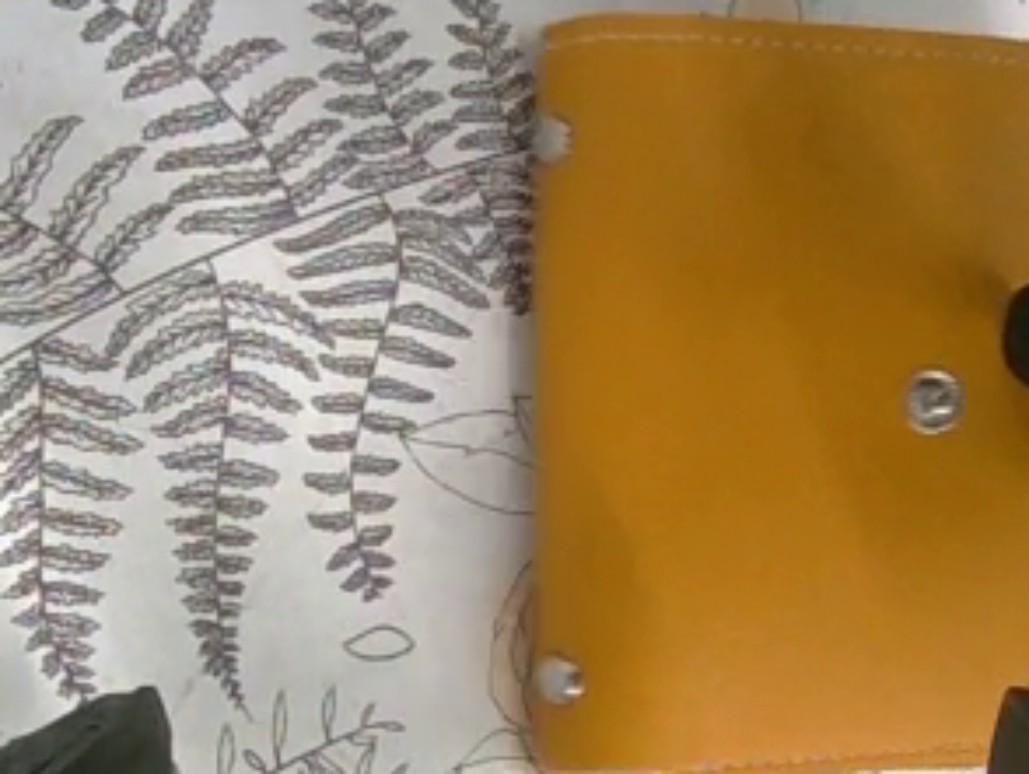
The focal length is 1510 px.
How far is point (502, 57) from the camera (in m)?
0.208
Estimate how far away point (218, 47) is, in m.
0.191
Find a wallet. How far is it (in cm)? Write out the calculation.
Pixel: (824, 492)
Edge pixels: (839, 772), (849, 30)
Size in pixels = √((849 - 839)² + (772 - 30)²) = 742 px
Actual size ≈ 10.4 cm
Depth = focal length · actual size / size in pixels = 1510 · 10.4 / 742 = 21.2 cm
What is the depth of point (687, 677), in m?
0.206
